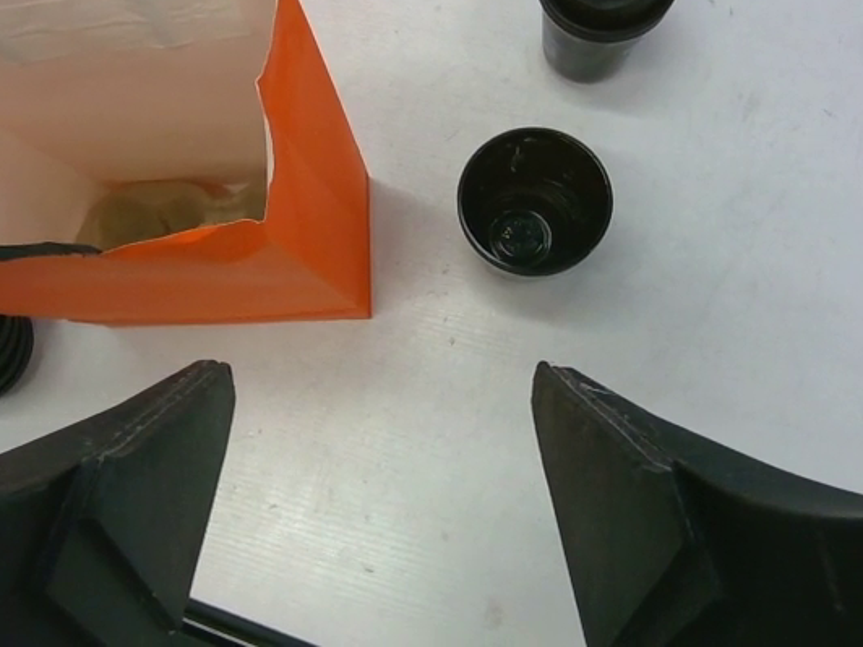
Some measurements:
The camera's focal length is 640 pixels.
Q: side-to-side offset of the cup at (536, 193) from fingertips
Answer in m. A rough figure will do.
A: Looks like 0.11 metres right.
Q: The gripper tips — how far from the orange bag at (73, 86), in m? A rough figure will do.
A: The orange bag is 0.26 metres away.
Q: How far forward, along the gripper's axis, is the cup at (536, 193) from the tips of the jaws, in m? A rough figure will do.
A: Looks like 0.24 metres.
